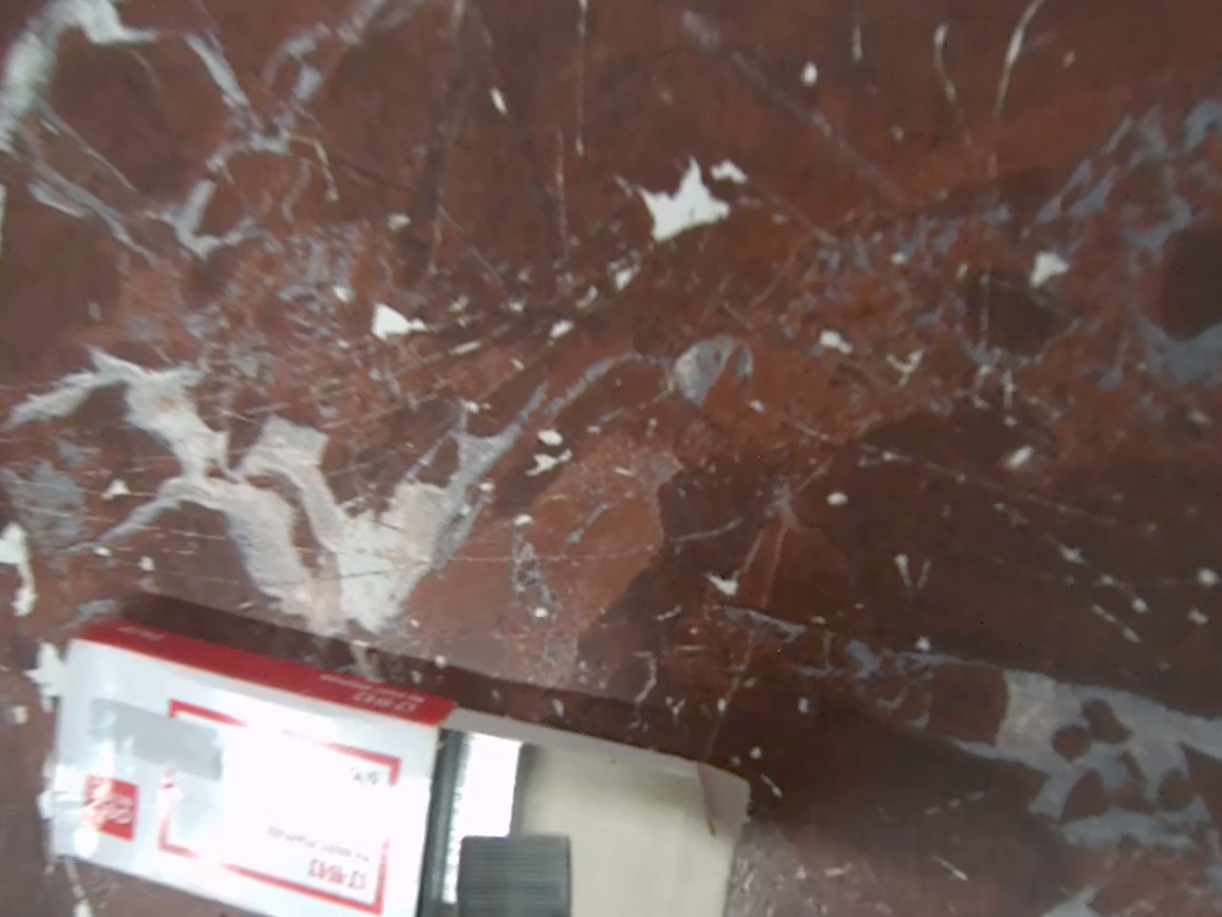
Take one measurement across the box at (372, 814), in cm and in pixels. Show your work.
True size ≈ 11.9 cm
Edge pixels: (56, 734), (723, 903)
Size in pixels = √((723 − 56)² + (903 − 734)²) = 688 px
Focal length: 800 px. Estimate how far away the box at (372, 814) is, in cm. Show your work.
Distance from the camera = focal length × true size ÷ size in pixels = 800 × 11.9 ÷ 688 = 13.8 cm
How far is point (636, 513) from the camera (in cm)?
12.8
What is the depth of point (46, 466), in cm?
15.0
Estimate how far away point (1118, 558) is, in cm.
11.5
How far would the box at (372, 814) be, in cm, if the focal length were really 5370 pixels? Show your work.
Distance from the camera = focal length × true size ÷ size in pixels = 5370 × 11.9 ÷ 688 = 92.9 cm
